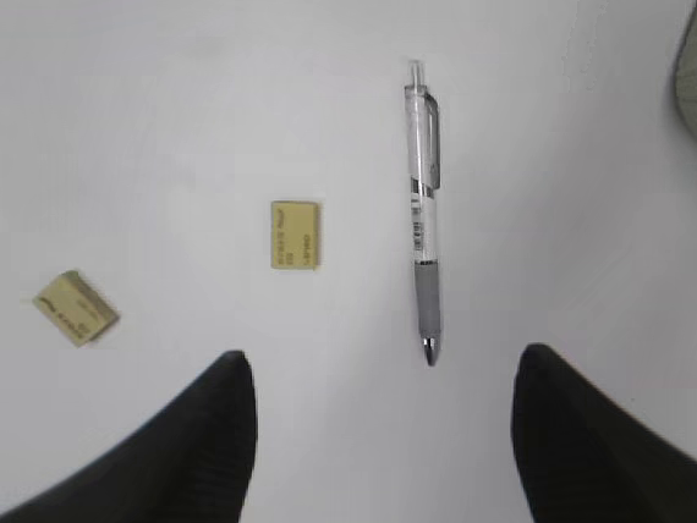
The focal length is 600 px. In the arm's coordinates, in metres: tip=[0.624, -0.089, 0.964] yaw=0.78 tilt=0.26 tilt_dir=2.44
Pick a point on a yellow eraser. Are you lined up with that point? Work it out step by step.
Yellow eraser: pixel (295, 218)
Where the gripper would land: (389, 259)
Offset right in the image ≈ -0.045 m
Offset up in the image ≈ 0.022 m
Image right, in the arm's axes = (cos(yaw), sin(yaw)) = (cos(0.78), sin(0.78)) = (0.711, 0.703)
Image up, in the arm's axes = (-sin(yaw), cos(yaw)) = (-0.703, 0.711)
Move = offset right × image right + offset up × image up = -0.045 × (0.711, 0.703) + 0.022 × (-0.703, 0.711) = (-0.047, -0.016) m
Target = tip + move = (0.624, -0.089) + (-0.047, -0.016) = (0.577, -0.105) m
Length of the move = √((-0.047)² + (-0.016)²) = 0.050 m
Lined up (within 0.02 m)? 0.050 ≥ 0.02, so no
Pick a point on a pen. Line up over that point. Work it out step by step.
Pen: pixel (420, 104)
Where the gripper would land: (389, 259)
Offset right in the image ≈ 0.014 m
Offset up in the image ≈ 0.074 m
Image right, in the arm's axes = (cos(yaw), sin(yaw)) = (cos(0.78), sin(0.78)) = (0.711, 0.703)
Image up, in the arm's axes = (-sin(yaw), cos(yaw)) = (-0.703, 0.711)
Move = offset right × image right + offset up × image up = 0.014 × (0.711, 0.703) + 0.074 × (-0.703, 0.711) = (-0.042, 0.062) m
Target = tip + move = (0.624, -0.089) + (-0.042, 0.062) = (0.582, -0.027) m
Length of the move = √((-0.042)² + 0.062²) = 0.075 m
Lined up before moving (within 0.02 m)? 0.075 ≥ 0.02, so no
